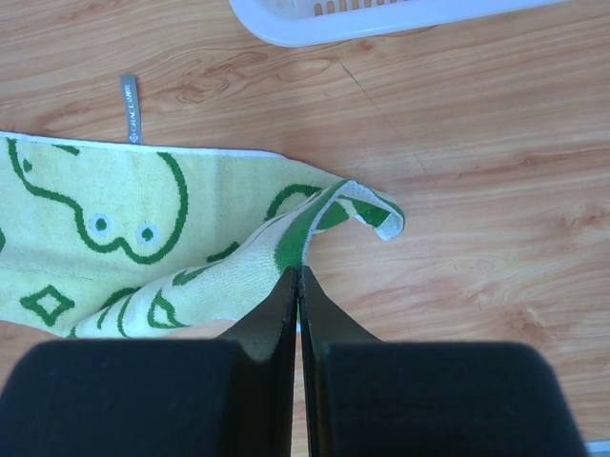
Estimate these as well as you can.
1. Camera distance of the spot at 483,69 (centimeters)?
Approx. 28.6 centimeters
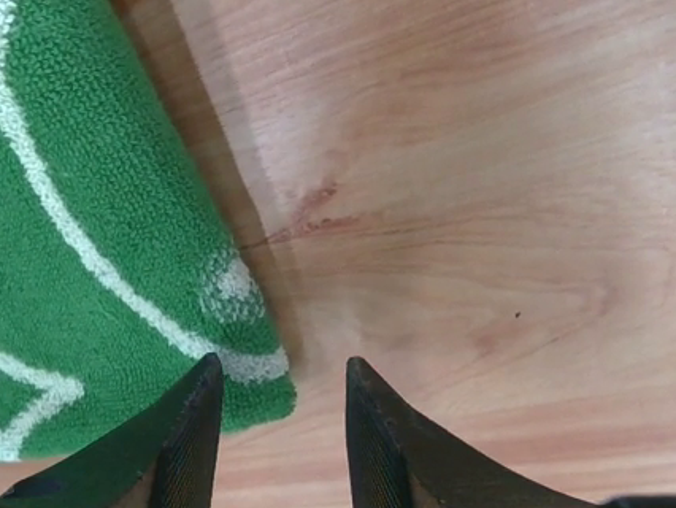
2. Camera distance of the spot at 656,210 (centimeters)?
Approx. 13.3 centimeters
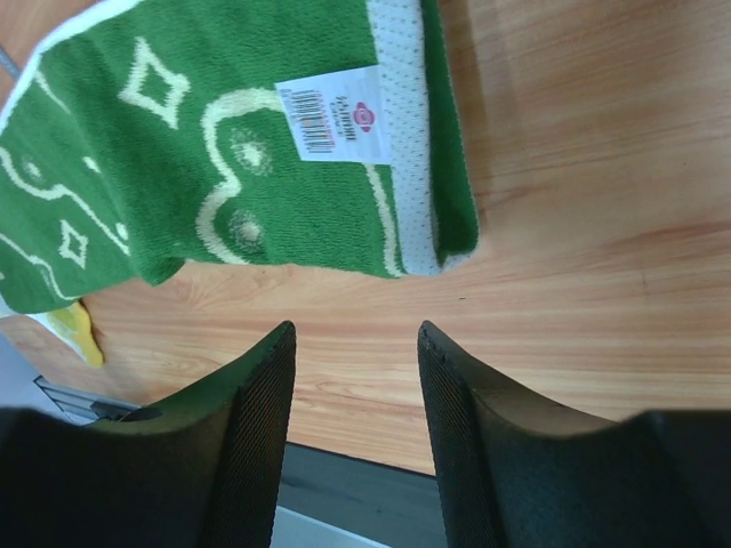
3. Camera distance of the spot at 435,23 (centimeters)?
Approx. 12.1 centimeters
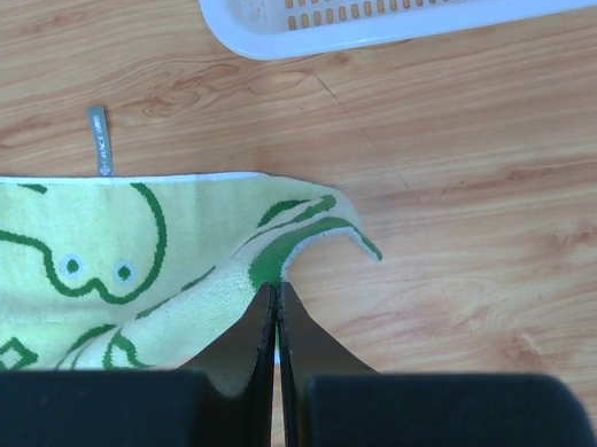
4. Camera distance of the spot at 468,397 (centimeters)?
Approx. 3.3 centimeters
